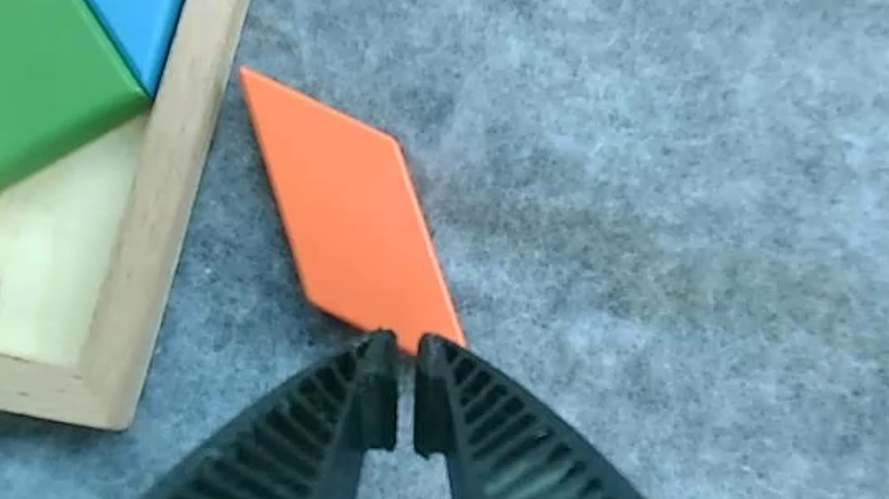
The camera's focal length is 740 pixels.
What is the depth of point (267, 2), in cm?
15.7
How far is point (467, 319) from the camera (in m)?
0.146
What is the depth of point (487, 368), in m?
0.112
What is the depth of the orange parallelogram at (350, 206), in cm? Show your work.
True size ≈ 2.5 cm
Edge pixels: (285, 228), (413, 186)
Apparent size = √((413 - 285)² + (228 - 186)²) = 135 px
Distance = focal length × true size / apparent size = 740 × 2.5 / 135 = 13.7 cm
